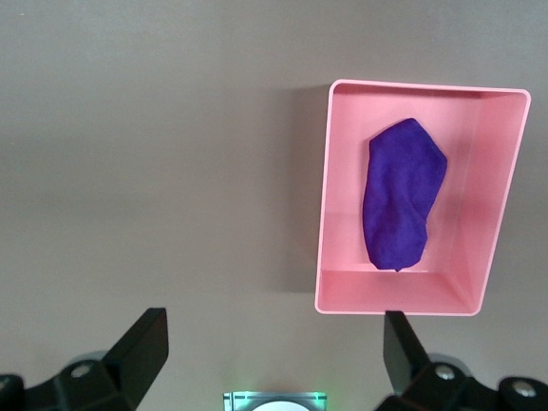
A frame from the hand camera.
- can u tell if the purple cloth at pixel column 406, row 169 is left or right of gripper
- The purple cloth at pixel column 406, row 169? right.
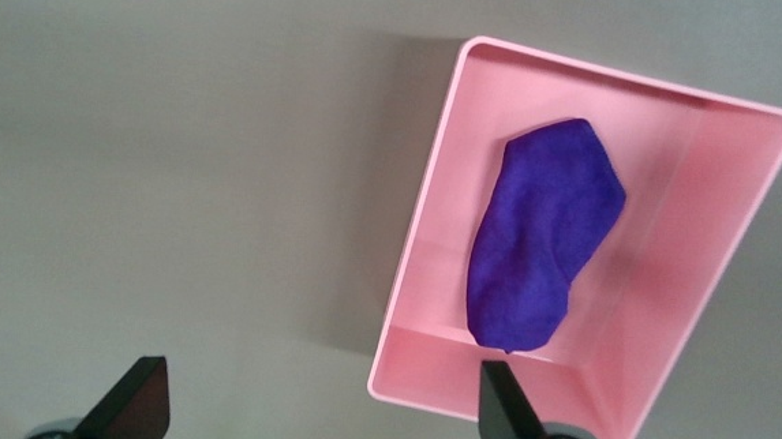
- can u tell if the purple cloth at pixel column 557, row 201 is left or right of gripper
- The purple cloth at pixel column 557, row 201? right.
